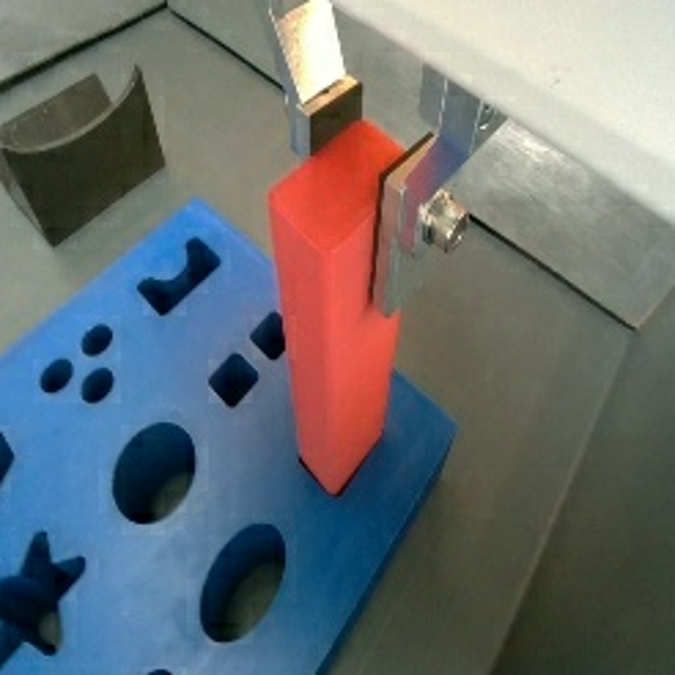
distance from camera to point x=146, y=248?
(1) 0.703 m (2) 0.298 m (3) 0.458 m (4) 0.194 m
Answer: (2) 0.298 m
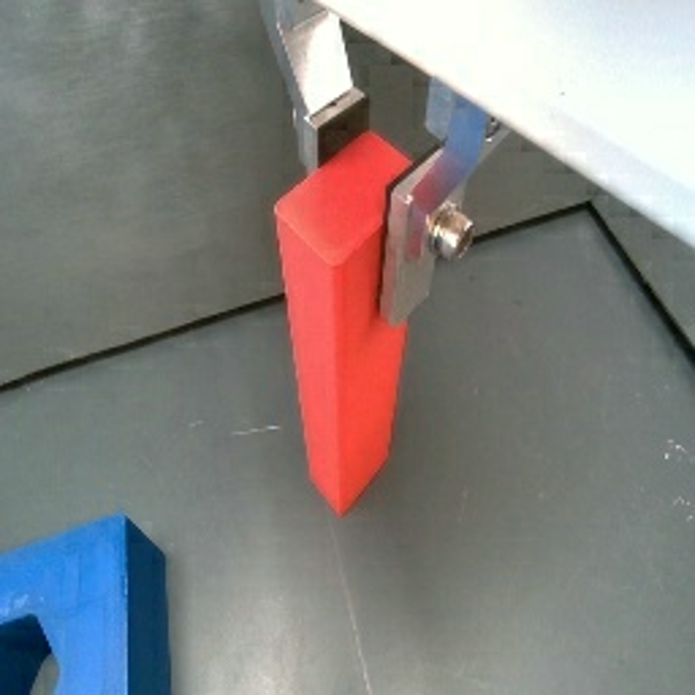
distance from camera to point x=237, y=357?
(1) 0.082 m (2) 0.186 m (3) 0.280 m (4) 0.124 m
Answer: (3) 0.280 m
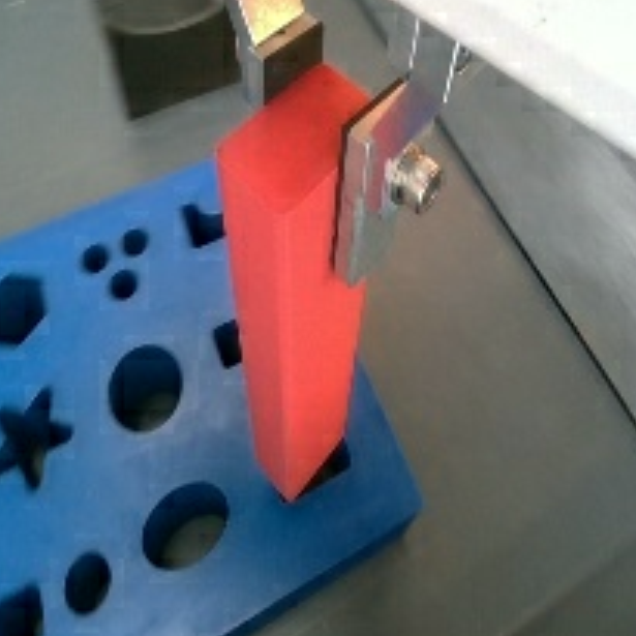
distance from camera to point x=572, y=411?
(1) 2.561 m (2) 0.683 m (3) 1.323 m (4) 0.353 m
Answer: (4) 0.353 m
